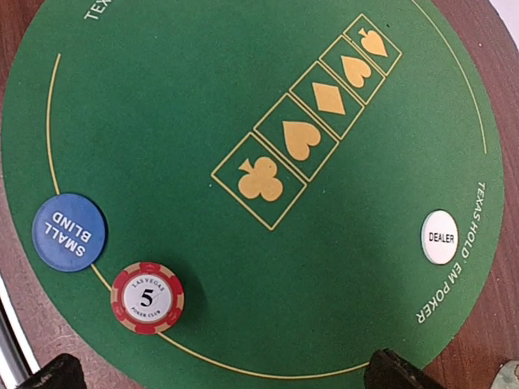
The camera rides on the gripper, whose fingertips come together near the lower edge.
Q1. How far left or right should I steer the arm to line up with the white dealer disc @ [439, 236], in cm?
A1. Right 18.9 centimetres

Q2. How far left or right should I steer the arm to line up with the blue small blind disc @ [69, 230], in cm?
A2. Left 9.6 centimetres

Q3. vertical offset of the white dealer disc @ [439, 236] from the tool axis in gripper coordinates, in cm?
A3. Down 4.5 centimetres

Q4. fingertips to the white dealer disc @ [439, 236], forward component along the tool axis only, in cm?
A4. 15.5 centimetres

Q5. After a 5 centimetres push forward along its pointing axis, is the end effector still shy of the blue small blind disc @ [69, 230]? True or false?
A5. True

